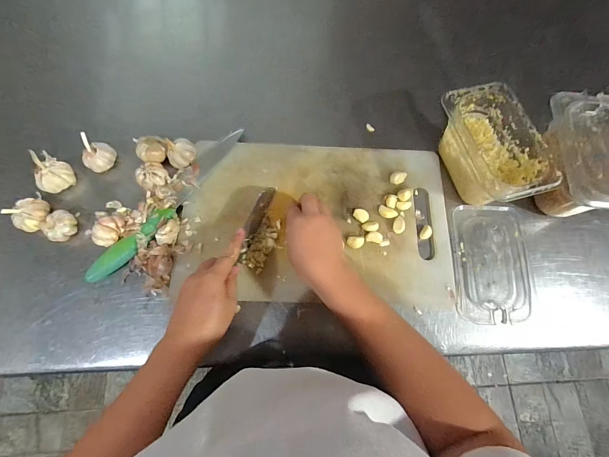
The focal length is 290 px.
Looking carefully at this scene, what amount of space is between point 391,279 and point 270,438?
279mm

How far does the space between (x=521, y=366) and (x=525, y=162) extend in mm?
1238

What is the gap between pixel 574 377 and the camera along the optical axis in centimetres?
123.1

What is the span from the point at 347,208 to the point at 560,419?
1.47 meters

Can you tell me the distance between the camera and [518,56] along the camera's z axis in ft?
1.68

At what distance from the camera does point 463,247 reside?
436 mm

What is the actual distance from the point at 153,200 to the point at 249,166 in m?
0.15

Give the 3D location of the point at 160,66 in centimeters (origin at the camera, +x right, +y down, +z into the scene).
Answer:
(-26.1, -29.2, 53.0)

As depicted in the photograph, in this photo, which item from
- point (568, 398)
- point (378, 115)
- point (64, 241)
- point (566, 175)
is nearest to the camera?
point (566, 175)

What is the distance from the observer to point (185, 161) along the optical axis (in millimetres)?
446

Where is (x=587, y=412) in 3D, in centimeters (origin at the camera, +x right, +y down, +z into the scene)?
(116.7, 75.6, 120.8)

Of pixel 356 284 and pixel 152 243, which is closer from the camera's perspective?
pixel 356 284

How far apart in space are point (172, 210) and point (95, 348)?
21.4cm

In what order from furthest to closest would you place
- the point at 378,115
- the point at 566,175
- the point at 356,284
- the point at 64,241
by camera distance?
the point at 378,115 → the point at 64,241 → the point at 566,175 → the point at 356,284

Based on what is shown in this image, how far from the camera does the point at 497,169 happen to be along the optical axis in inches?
16.63

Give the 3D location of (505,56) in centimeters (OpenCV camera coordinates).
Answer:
(35.4, -30.2, 51.7)

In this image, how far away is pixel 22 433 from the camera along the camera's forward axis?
1150mm

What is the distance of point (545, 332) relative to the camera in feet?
2.22

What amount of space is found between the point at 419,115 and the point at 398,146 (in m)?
0.07

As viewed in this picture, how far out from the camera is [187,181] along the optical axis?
45.1 centimetres

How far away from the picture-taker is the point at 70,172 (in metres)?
0.44

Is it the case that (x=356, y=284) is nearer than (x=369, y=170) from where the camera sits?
Yes
